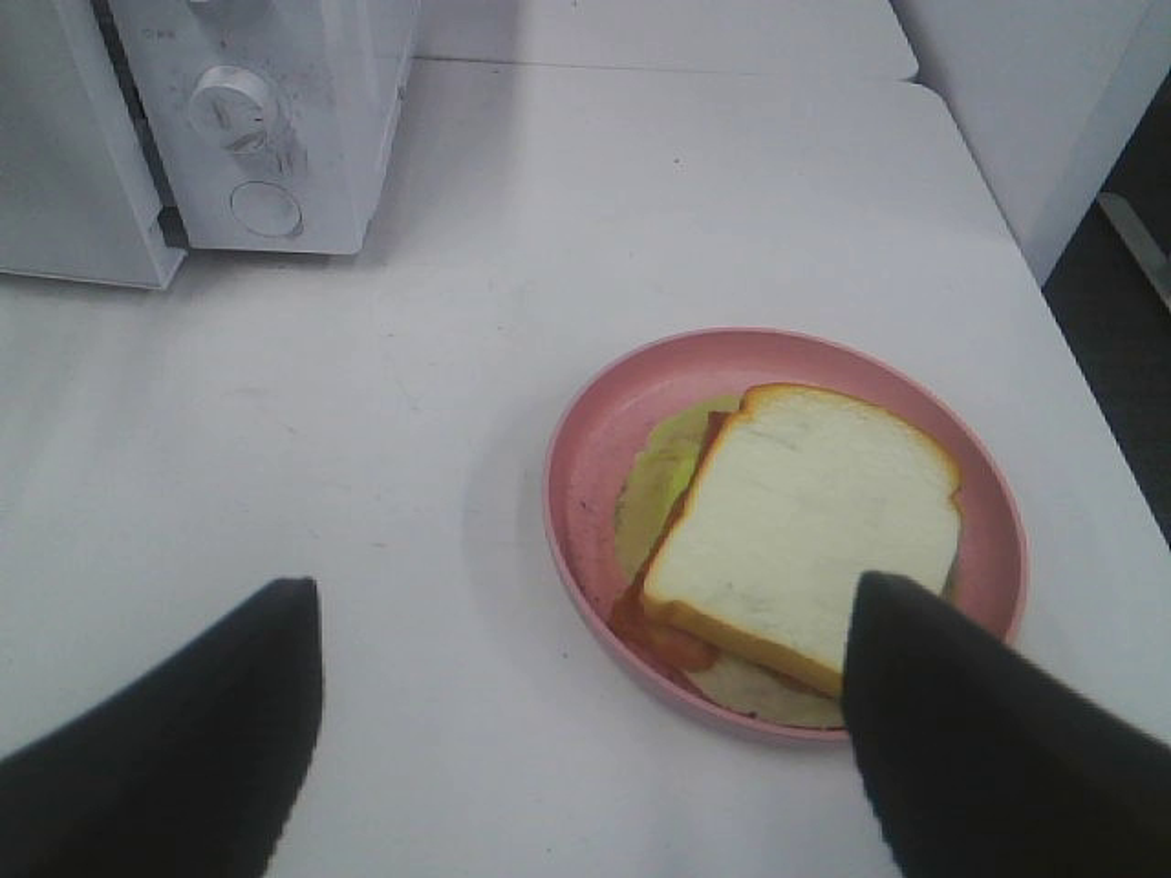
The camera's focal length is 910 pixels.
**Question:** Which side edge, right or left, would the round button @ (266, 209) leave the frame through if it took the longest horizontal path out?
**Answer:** right

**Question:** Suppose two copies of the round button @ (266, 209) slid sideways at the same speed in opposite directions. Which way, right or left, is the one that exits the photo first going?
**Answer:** left

